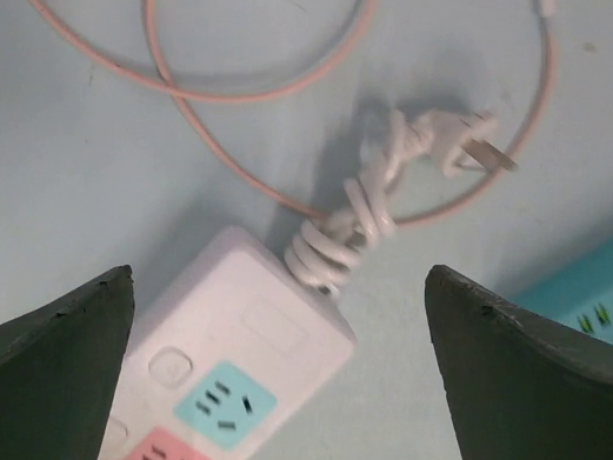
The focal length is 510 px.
gripper to the white power strip at 240,344: go left or go right?
Left
